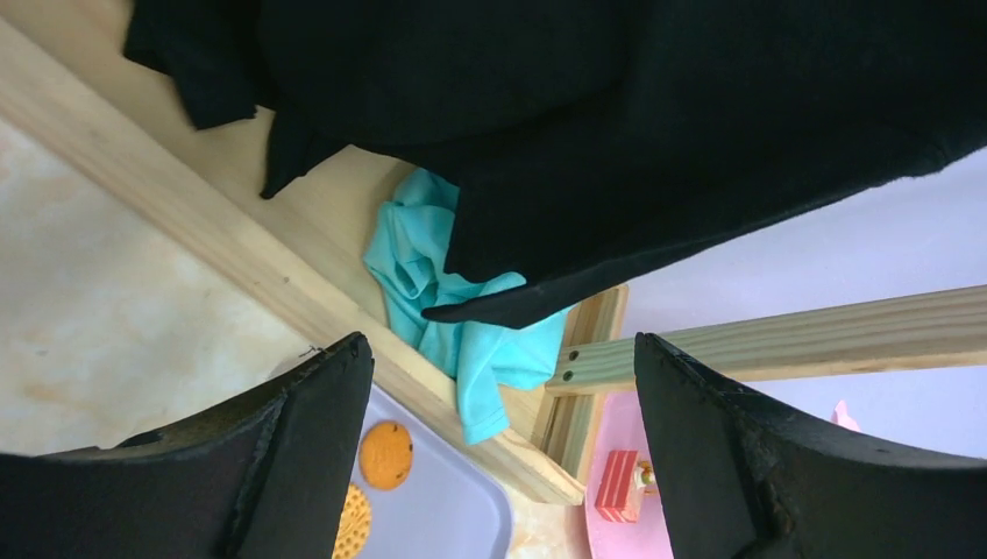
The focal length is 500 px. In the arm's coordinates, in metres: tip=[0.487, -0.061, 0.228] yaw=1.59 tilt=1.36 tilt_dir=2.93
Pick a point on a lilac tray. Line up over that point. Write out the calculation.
Lilac tray: at (444, 517)
Going straight down, the gripper lands at: (232, 411)
Offset right in the image ≈ 0.159 m
Offset up in the image ≈ -0.059 m
Image right, in the arm's axes = (cos(yaw), sin(yaw)) = (cos(1.59), sin(1.59)) = (-0.019, 1.000)
Image up, in the arm's axes = (-sin(yaw), cos(yaw)) = (-1.000, -0.019)
Move = offset right × image right + offset up × image up = 0.159 × (-0.019, 1.000) + (-0.059) × (-1.000, -0.019) = (0.056, 0.160) m
Target = tip + move = (0.487, -0.061) + (0.056, 0.160) = (0.543, 0.099) m
Length of the move = √(0.056² + 0.160²) = 0.170 m
Lined up to begin with (within 0.02 m)? 0.170 ≥ 0.02, so no
